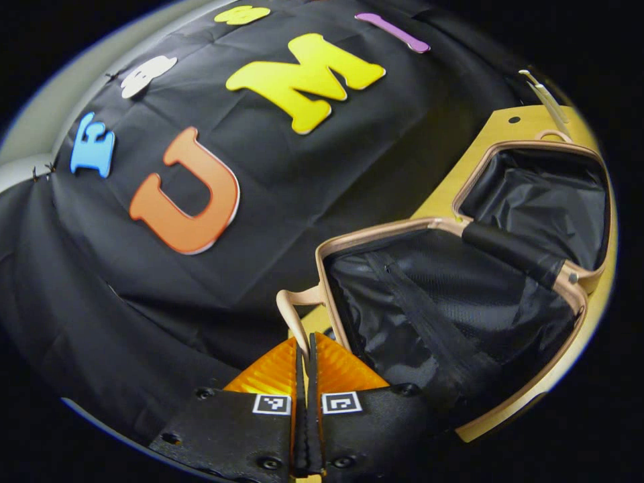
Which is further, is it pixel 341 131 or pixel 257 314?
pixel 257 314

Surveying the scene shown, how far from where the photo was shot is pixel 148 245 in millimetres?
398

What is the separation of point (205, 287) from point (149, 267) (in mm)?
166

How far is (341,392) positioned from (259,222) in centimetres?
39.8

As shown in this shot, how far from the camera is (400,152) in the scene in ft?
1.358

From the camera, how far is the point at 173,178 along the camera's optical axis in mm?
378

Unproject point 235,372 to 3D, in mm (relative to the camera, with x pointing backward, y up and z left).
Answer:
(-407, -376, 211)

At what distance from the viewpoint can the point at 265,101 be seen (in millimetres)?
354

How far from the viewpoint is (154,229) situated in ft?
1.302

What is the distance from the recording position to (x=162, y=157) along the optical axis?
1.184ft

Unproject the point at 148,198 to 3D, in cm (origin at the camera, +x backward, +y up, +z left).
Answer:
(-37.9, 12.1, 41.7)

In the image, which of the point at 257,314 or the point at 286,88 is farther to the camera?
the point at 257,314

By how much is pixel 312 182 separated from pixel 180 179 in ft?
0.987

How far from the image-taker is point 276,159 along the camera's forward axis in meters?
0.393

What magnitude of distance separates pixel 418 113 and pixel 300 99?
28.5cm

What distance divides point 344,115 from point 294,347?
1.526 feet

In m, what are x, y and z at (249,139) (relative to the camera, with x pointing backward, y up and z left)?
(-0.376, 0.241, 0.146)

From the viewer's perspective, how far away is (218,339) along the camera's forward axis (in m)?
0.456

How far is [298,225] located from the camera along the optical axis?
1.424 feet

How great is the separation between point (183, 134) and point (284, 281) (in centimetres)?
46.2
